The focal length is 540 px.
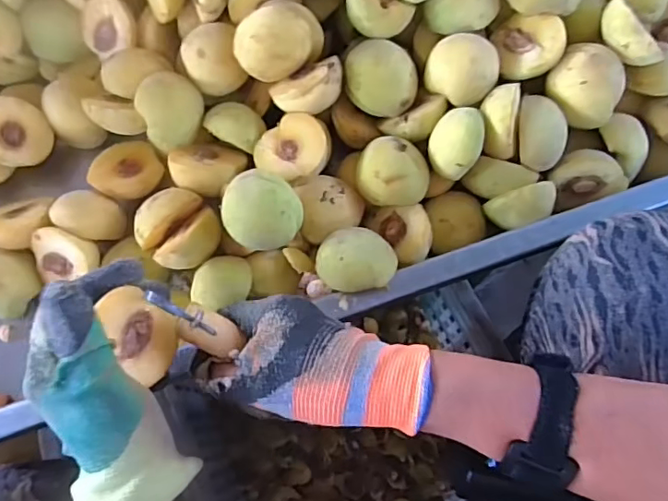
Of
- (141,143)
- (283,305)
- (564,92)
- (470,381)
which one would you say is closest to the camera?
(470,381)

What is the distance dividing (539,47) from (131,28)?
1.161ft

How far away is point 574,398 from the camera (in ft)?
0.953

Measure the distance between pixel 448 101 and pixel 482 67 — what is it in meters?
0.036

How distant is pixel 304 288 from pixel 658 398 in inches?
9.92

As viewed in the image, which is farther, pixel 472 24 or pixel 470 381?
pixel 472 24

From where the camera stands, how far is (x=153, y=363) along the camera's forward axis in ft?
1.087

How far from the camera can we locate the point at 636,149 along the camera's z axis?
1.486ft

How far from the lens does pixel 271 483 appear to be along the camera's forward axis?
2.233 ft

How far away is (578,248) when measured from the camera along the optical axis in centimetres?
37.0

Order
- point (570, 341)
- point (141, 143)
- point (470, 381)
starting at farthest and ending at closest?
point (141, 143), point (570, 341), point (470, 381)

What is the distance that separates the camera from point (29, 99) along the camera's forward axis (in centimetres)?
51.0

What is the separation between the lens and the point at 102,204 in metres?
0.454

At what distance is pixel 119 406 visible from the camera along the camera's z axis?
0.277 meters

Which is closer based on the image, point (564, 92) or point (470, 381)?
point (470, 381)

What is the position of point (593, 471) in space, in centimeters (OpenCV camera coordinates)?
(13.8, 11.8, 28.4)

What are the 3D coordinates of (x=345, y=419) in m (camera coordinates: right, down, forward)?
(0.006, 0.094, 0.294)

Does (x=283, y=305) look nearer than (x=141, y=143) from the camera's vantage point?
Yes

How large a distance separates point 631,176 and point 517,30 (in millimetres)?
156

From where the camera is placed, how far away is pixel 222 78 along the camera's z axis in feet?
1.498

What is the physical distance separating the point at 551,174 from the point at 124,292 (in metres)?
0.347

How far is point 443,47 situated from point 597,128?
147mm

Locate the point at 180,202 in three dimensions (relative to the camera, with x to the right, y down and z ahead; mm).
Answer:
(-125, -38, 437)
